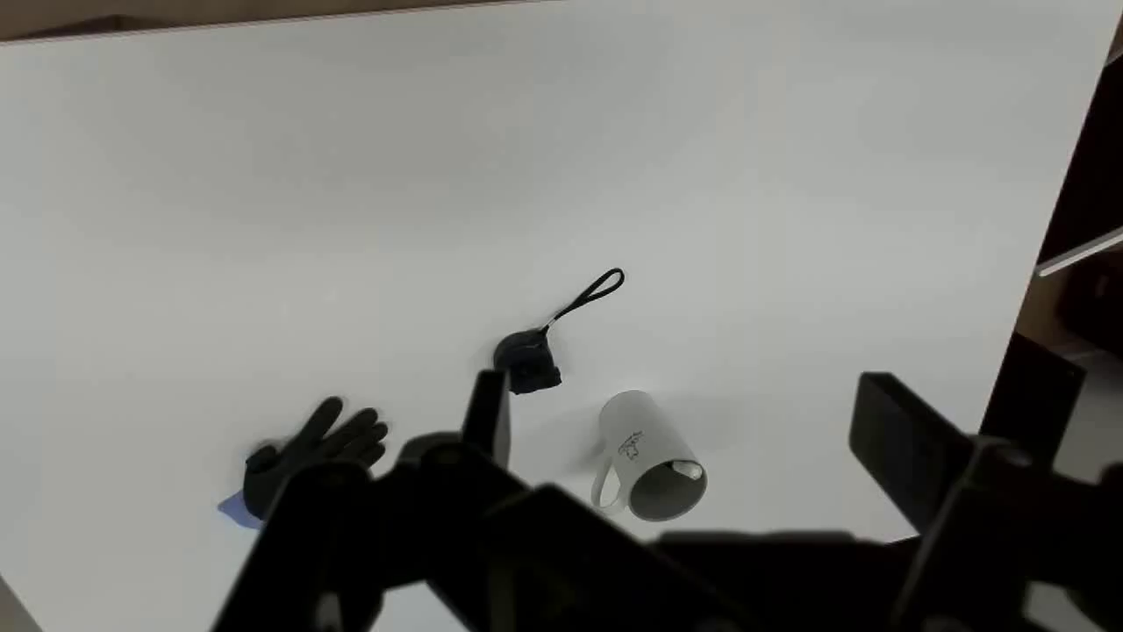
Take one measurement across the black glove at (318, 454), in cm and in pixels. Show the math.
Physical size ≈ 16.1 cm
Edge pixels: (246, 508), (376, 412)
Size in the image = √((376 − 246)² + (508 − 412)²) = 162 px
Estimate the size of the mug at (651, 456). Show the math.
Physical size ≈ 12.0 cm
Edge pixels: (645, 519), (657, 406)
Size in the image = √((657 − 645)² + (519 − 406)²) = 114 px
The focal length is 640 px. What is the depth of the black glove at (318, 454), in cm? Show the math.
Depth = focal length × physical size ÷ size in the image = 640 × 16.1 ÷ 162 = 63.6 cm
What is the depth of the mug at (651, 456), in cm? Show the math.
Depth = focal length × physical size ÷ size in the image = 640 × 12.0 ÷ 114 = 67.4 cm
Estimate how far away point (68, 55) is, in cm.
45.5
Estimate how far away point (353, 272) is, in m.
0.583
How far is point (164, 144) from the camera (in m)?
0.496
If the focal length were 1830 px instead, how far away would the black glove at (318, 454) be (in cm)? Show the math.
Depth = focal length × physical size ÷ size in the image = 1830 × 16.1 ÷ 162 = 181.9 cm
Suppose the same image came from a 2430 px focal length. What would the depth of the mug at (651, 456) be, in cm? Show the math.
Depth = focal length × physical size ÷ size in the image = 2430 × 12.0 ÷ 114 = 255.8 cm
